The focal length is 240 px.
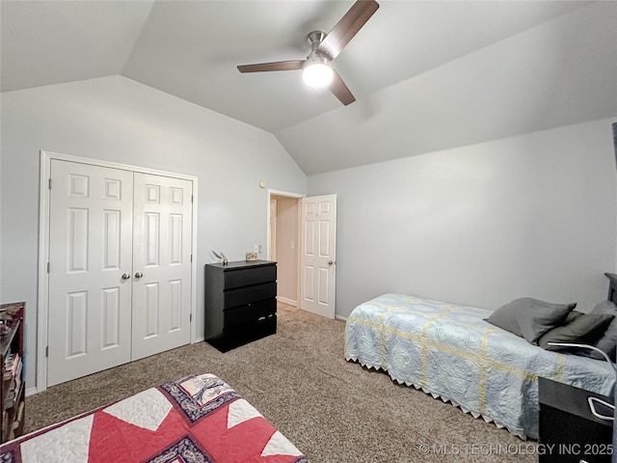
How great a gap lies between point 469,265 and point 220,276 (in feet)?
9.56

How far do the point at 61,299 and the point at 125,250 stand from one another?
24.5 inches

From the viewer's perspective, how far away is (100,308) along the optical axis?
2.37 meters

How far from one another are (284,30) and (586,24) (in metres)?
2.07

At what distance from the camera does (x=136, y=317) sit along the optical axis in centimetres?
258

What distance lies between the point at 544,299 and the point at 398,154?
2254 mm

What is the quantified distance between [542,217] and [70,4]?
158 inches

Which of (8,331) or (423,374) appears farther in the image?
(423,374)

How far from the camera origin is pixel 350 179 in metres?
3.94

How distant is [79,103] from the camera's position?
225 centimetres

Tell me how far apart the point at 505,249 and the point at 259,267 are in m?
2.82

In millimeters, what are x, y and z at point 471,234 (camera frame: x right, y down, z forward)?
(1898, 39, 2834)

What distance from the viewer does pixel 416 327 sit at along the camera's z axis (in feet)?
7.34

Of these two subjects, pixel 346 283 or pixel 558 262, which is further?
pixel 346 283

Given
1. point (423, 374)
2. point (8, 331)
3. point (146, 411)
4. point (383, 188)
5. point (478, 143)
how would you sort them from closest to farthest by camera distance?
point (146, 411) < point (8, 331) < point (423, 374) < point (478, 143) < point (383, 188)

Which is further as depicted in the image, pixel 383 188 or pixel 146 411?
pixel 383 188

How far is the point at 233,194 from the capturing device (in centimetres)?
339

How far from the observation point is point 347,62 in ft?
7.22

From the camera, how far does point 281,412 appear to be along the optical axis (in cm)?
187

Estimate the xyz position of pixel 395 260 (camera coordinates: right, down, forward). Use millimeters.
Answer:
(1235, 416, 3455)

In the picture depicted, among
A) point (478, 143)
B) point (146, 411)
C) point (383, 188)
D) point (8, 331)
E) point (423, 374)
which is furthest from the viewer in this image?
point (383, 188)

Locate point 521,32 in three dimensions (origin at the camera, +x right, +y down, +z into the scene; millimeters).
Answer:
(1567, -1468, 1799)

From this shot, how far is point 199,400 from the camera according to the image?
1099mm
